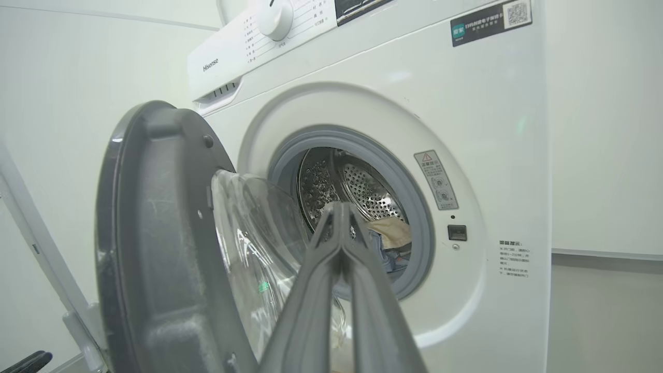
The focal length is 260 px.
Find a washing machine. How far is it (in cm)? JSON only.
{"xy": [496, 129], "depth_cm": 23.0}
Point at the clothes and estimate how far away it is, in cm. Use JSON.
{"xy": [389, 243], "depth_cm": 46.9}
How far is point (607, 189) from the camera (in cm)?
60.6
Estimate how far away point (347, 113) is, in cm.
32.1
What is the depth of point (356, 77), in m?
0.289
